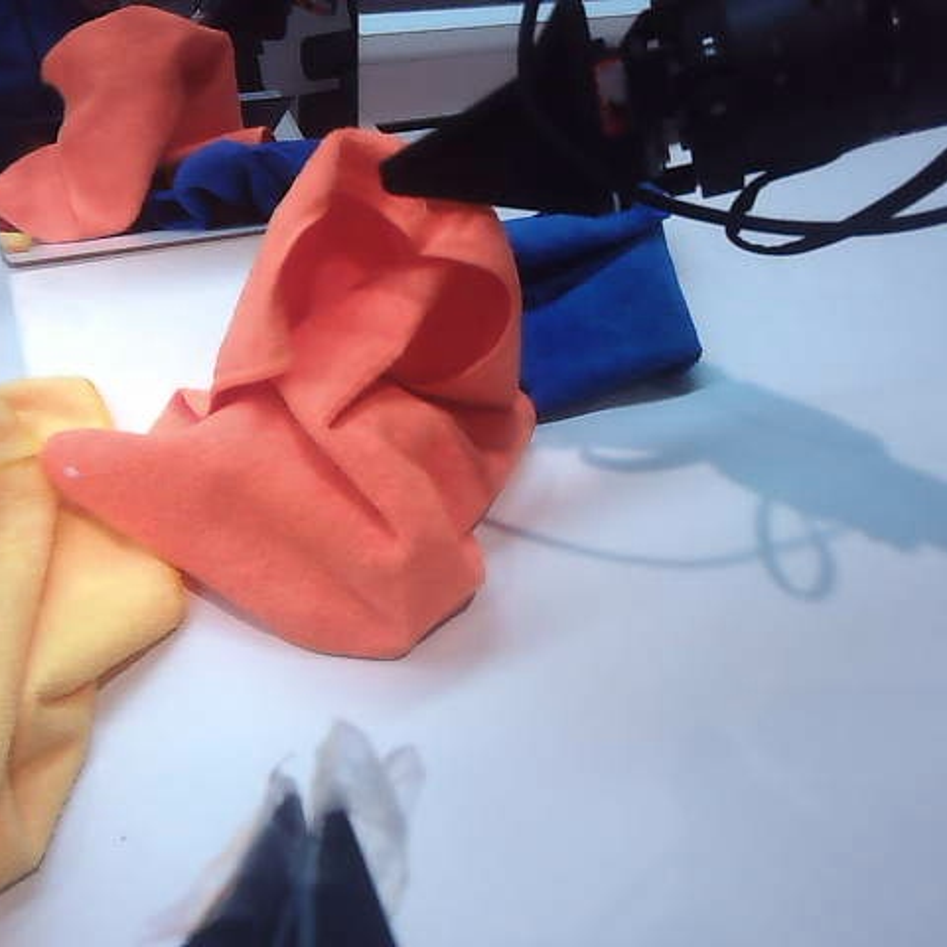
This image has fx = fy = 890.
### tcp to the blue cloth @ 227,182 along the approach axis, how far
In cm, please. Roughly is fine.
44 centimetres.

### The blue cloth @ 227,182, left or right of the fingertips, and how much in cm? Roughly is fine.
Left by 9 centimetres.

